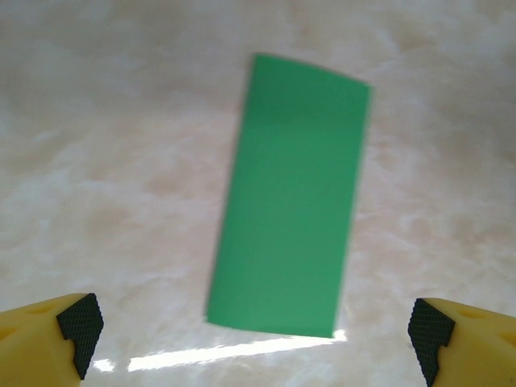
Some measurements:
Q1. Point to the paper.
A1. (291, 194)

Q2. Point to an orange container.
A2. I don't see any orange container in this image.

